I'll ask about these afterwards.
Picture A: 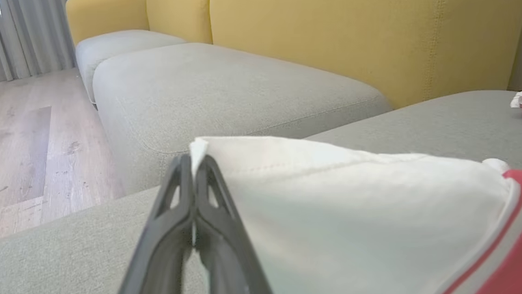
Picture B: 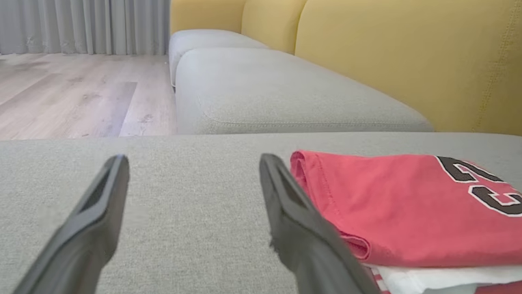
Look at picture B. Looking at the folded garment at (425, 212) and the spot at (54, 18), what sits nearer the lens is the folded garment at (425, 212).
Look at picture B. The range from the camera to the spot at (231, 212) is 308 millimetres.
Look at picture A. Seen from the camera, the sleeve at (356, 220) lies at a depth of 124 millimetres.
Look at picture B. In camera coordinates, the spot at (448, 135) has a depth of 618 millimetres.
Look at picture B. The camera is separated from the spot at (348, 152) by 465 millimetres.
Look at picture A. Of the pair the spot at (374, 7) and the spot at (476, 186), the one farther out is the spot at (374, 7).
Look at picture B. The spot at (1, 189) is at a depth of 299 millimetres.
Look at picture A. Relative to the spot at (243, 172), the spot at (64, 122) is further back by 1516 millimetres.
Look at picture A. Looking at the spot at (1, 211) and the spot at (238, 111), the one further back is the spot at (1, 211).
